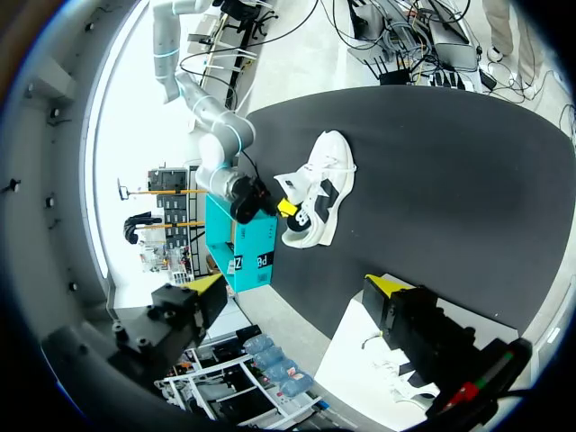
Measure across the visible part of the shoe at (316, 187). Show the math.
Real size ≈ 24.2 cm
Endpoints: (312, 148), (324, 245)
Size in pixels = √((324 − 312)² + (245 − 148)²) = 98 px
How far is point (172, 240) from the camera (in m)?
2.533
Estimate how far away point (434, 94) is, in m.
0.238
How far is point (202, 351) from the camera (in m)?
2.101
